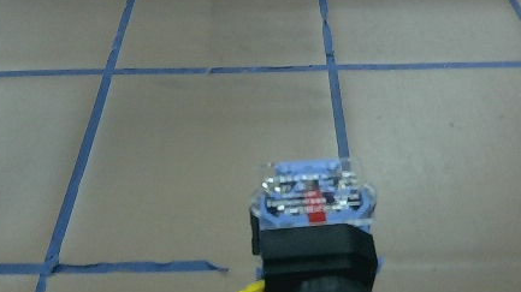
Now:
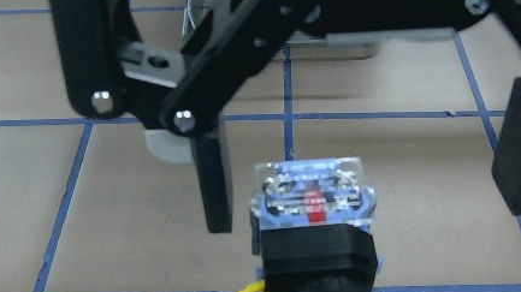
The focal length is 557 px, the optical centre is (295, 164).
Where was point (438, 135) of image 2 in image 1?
out of view
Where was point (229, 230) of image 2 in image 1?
moved
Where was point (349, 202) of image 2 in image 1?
moved
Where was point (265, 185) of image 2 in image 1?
moved
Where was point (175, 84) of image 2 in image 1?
moved
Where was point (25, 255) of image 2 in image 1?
[97, 49]
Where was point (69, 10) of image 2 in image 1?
moved
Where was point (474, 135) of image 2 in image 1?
out of view
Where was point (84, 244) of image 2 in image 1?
[149, 41]
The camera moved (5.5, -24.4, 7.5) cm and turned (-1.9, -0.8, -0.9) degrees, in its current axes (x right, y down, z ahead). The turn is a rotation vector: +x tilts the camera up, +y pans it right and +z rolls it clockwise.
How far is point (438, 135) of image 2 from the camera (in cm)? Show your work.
Same point in image 1: out of view, so can't triangulate
Depth ≈ 65.8 cm
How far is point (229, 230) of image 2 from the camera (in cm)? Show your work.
Same point in image 1: it moved, so can't triangulate
Depth ≈ 16.4 cm
